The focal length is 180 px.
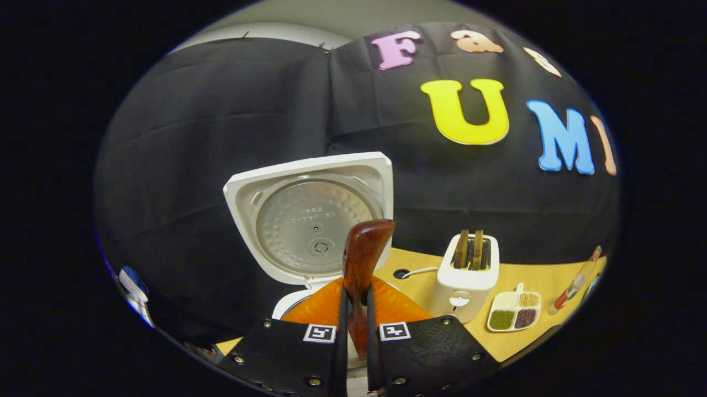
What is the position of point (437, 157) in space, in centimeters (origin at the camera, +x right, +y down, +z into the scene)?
(31.8, -19.3, 61.2)

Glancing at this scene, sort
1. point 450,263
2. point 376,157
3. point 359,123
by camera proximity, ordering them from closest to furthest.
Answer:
point 376,157 < point 450,263 < point 359,123

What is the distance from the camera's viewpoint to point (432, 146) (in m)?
0.609

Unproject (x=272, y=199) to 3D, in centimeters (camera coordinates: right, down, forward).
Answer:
(-11.2, -0.2, 22.0)

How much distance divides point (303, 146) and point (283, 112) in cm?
24.7

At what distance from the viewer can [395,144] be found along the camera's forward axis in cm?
69.9

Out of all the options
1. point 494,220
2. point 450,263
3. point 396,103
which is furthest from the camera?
point 396,103

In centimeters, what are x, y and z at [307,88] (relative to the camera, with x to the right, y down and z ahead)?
(-27.1, -73.7, 79.6)

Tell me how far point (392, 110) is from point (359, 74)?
33.1 cm

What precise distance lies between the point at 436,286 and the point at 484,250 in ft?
0.470

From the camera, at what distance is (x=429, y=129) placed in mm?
592

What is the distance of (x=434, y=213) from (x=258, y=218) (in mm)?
658

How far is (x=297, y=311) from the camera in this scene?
0.084m

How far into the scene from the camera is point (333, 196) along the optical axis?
0.236 meters

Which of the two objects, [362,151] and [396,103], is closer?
[396,103]

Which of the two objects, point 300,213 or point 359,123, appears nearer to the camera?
point 300,213

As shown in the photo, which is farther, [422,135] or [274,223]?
[422,135]

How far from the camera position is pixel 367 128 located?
0.759m

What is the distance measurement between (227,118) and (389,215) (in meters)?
0.853

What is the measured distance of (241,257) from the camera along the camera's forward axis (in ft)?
2.368

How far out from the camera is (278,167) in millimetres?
212

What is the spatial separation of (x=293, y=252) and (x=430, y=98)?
0.735 metres

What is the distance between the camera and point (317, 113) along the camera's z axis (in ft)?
2.861
